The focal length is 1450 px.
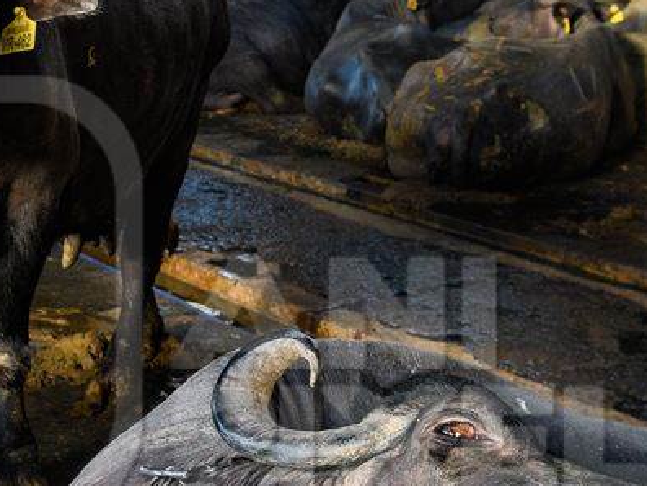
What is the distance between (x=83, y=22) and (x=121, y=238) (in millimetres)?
1139

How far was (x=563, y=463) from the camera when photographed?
2.76m

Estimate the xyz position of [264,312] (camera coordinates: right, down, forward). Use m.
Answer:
(-0.27, 0.32, 6.76)

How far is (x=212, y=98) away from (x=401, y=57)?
211 cm

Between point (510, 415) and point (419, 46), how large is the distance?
26.5 ft

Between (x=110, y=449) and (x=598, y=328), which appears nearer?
(x=110, y=449)

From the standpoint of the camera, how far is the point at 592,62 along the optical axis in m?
9.69

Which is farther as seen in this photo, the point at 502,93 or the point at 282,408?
the point at 502,93

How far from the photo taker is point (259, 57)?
12.3m

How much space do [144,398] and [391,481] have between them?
2884 mm

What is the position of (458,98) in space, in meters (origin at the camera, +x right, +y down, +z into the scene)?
(0.81, -0.86, 8.82)

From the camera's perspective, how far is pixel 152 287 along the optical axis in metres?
5.99

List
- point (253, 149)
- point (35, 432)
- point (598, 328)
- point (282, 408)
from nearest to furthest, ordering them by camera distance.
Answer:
point (282, 408) → point (35, 432) → point (598, 328) → point (253, 149)

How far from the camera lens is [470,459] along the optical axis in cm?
278

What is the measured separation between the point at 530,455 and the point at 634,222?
5.66 metres

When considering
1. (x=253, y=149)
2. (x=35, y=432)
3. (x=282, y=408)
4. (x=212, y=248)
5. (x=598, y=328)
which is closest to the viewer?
(x=282, y=408)

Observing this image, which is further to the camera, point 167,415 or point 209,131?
point 209,131

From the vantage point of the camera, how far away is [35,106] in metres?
4.30

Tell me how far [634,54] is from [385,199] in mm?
2919

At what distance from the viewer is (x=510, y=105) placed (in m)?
8.84

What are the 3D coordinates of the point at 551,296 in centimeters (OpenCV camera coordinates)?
(105, 25, 681)

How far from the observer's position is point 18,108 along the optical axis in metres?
4.25

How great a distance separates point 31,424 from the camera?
5290mm
